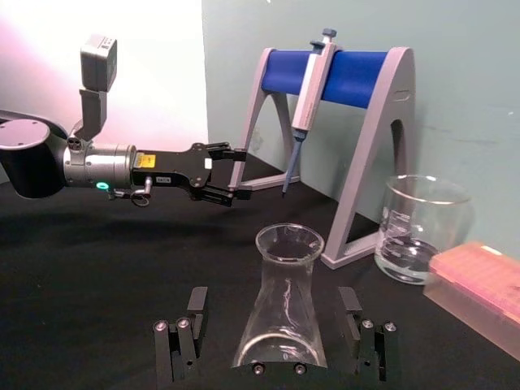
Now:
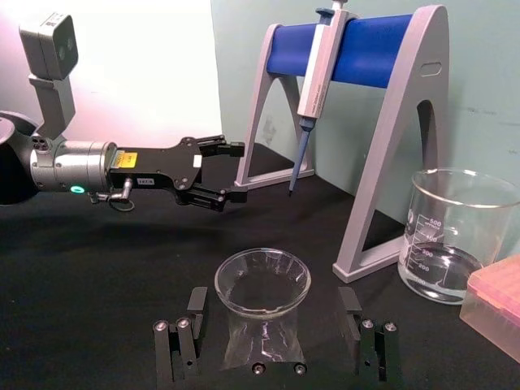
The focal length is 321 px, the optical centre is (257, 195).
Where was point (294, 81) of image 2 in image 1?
[284, 98]
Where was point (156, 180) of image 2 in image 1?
[172, 179]
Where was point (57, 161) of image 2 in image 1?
[87, 160]
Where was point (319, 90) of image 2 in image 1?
[311, 107]
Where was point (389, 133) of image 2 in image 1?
[369, 144]
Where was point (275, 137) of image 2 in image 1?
[262, 147]
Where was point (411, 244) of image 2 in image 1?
[386, 237]
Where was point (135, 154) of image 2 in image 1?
[153, 156]
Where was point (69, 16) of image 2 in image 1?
[115, 40]
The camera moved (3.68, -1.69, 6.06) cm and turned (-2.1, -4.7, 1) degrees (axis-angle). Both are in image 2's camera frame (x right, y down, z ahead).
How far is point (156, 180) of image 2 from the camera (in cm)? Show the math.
Same point in image 1: (172, 179)
Lens distortion: small
Corrected for the turn = (172, 179) rotated by (2.1, 4.7, -1) degrees = (199, 169)
Parallax in x = 199 - 156 = 43 px
Pixels from centre = 199 - 257 = -58 px
Depth = (focal length * move right - pixels from centre * move ahead) / parallax = (321 * 3.68 - (-58) * 6.06) / 43 = (1181.28 - (-351.48)) / 43 = 1532.76 / 43 = 35.6 cm
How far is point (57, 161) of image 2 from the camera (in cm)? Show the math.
Same point in image 1: (87, 160)
Lens distortion: small
Corrected for the turn = (87, 160) rotated by (2.1, 4.7, -1) degrees = (118, 152)
Parallax in x = 118 - 57 = 61 px
Pixels from centre = 118 - 257 = -139 px
Depth = (focal length * move right - pixels from centre * move ahead) / parallax = (321 * 3.68 - (-139) * 6.06) / 61 = (1181.28 - (-842.34)) / 61 = 2023.62 / 61 = 33.2 cm
